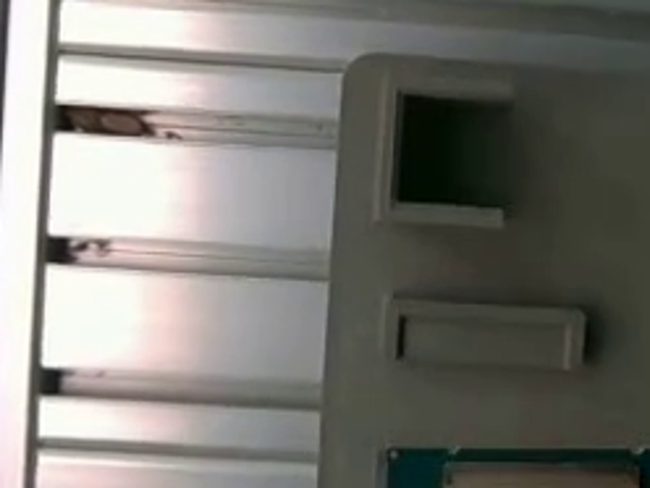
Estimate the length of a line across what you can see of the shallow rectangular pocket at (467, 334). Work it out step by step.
Actual size ≈ 5.5 cm
Opposite edges: (392, 330), (583, 342)
Size in pixels = √((583 - 392)² + (342 - 330)²) = 191 px
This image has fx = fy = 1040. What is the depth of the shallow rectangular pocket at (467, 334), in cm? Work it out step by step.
Distance = focal length × actual size / size in pixels = 1040 × 5.5 / 191 = 29.9 cm
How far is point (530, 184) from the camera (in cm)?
30.8
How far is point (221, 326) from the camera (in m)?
0.31
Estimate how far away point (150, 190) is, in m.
0.31
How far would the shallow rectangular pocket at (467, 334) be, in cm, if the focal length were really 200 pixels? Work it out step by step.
Distance = focal length × actual size / size in pixels = 200 × 5.5 / 191 = 5.8 cm
